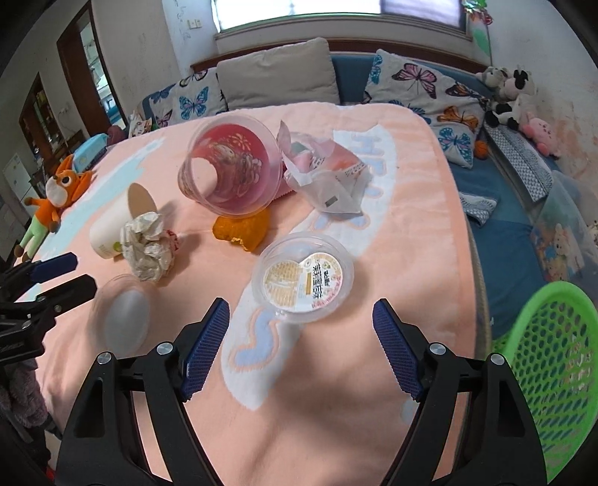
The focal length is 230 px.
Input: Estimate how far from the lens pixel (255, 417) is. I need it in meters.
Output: 0.119 meters
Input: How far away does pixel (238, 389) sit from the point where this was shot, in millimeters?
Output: 133 millimeters
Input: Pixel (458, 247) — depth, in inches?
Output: 7.1 inches
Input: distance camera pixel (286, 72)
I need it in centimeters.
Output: 85.2 centimeters
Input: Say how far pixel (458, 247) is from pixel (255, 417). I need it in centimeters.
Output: 22.0 centimeters
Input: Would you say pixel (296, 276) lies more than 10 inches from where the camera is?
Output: no
